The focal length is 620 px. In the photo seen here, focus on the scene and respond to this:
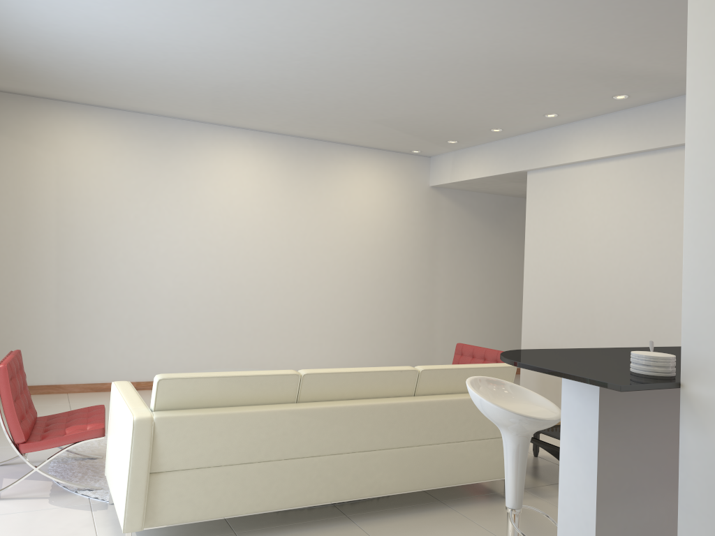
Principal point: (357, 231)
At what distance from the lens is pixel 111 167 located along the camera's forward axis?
7.00m

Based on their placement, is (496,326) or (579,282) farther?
(496,326)

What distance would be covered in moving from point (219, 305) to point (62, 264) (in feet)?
5.93

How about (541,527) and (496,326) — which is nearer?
(541,527)

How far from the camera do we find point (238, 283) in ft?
25.1

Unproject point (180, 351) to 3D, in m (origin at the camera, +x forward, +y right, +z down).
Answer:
(7.29, -2.09, 1.42)

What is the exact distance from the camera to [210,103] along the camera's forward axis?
21.7 ft

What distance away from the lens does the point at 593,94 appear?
5.60 metres

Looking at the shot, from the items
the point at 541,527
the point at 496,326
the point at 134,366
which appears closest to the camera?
the point at 541,527

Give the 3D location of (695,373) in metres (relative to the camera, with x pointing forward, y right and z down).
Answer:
(1.89, 1.03, 0.43)

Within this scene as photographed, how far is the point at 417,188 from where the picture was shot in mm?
8882

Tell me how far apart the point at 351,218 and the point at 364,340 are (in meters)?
1.68

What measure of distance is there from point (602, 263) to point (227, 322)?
4345mm

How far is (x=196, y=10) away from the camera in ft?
13.7

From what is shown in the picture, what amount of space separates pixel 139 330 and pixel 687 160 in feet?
20.9

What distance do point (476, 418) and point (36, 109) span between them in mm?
5618

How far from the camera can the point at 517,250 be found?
9.71m

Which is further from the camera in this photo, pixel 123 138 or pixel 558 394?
pixel 123 138

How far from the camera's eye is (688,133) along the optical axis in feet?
6.44

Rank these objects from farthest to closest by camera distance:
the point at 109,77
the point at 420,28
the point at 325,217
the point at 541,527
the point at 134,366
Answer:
1. the point at 325,217
2. the point at 134,366
3. the point at 109,77
4. the point at 420,28
5. the point at 541,527

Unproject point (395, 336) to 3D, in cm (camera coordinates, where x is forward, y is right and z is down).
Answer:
(865, 53, 147)

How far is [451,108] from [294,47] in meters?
2.11

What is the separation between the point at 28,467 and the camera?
4352 mm
